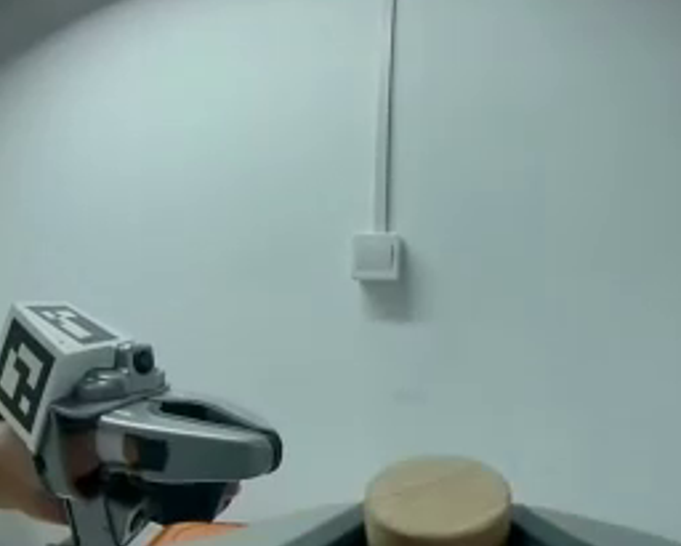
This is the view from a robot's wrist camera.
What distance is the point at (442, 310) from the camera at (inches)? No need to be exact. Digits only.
29

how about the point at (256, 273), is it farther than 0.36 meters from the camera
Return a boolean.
True

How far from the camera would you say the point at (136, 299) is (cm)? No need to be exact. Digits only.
101

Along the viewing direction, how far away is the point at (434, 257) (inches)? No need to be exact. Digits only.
30

